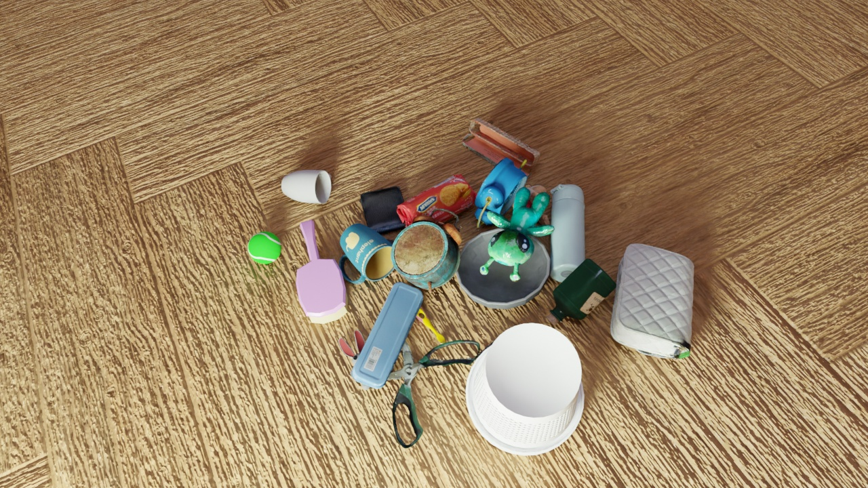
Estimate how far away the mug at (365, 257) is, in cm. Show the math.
Endpoints: (359, 223), (359, 284)
Real size ~ 11.9 cm
Size in pixels = 284 - 223 = 61 px
Focal length ~ 620 px
Depth = focal length * real size / size in pixels = 620 * 11.9 / 61 = 121.0 cm
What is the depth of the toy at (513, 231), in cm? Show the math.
Endpoints: (519, 189), (518, 280)
Real size ~ 17.0 cm
Size in pixels = sqrt((519 - 518)**2 + (280 - 189)**2) = 91 px
Depth = focal length * real size / size in pixels = 620 * 17.0 / 91 = 115.8 cm
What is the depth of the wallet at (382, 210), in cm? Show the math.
Endpoints: (379, 189), (389, 231)
Real size ~ 9.2 cm
Size in pixels = sqrt((389 - 379)**2 + (231 - 189)**2) = 43 px
Depth = focal length * real size / size in pixels = 620 * 9.2 / 43 = 132.7 cm
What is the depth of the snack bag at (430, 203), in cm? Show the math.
Endpoints: (404, 224), (472, 188)
Real size ~ 15.6 cm
Size in pixels = sqrt((472 - 404)**2 + (224 - 188)**2) = 77 px
Depth = focal length * real size / size in pixels = 620 * 15.6 / 77 = 125.6 cm
